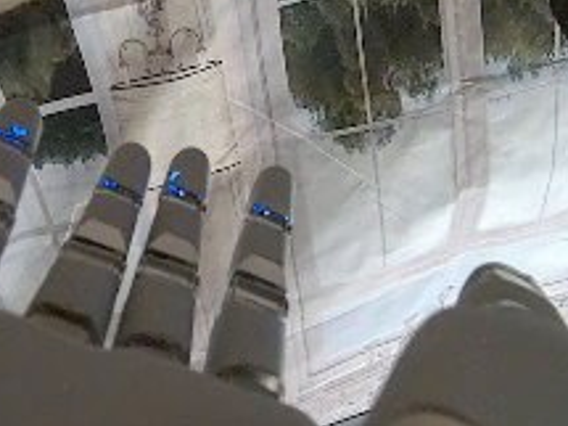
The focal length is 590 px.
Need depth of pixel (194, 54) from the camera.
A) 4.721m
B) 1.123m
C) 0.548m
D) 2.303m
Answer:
C
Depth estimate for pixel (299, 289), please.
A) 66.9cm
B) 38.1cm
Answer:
A
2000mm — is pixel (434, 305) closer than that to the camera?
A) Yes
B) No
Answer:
A
